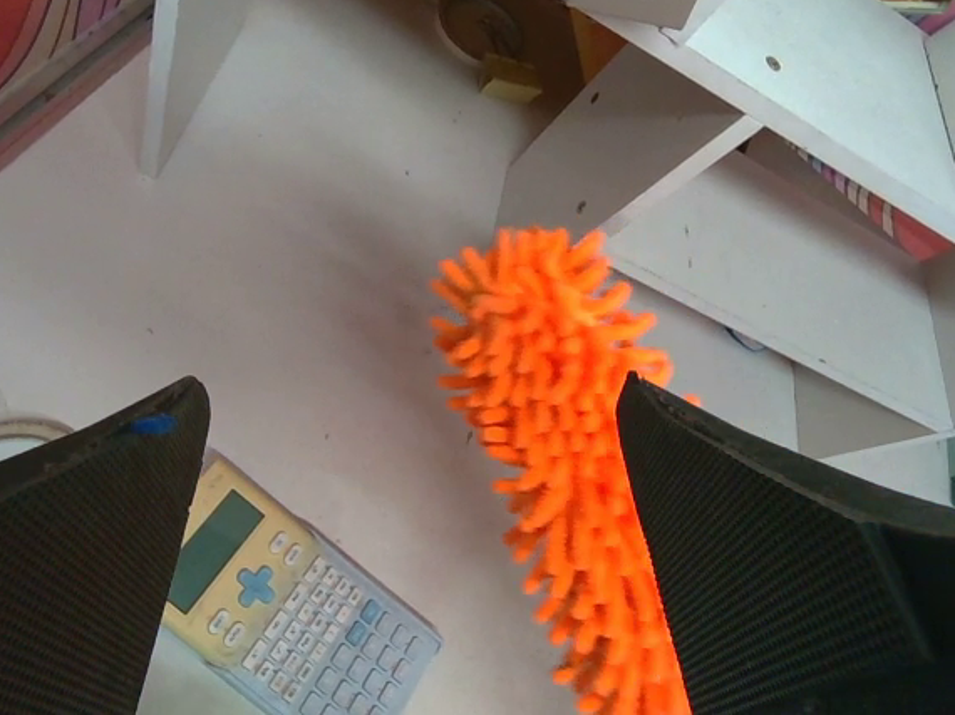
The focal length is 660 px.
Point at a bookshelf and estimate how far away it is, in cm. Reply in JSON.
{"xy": [784, 49], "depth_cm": 29.4}
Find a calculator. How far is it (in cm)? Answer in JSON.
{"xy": [287, 618], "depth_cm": 33.3}
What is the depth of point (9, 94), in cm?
44.1
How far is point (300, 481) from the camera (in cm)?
37.8
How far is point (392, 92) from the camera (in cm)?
52.6
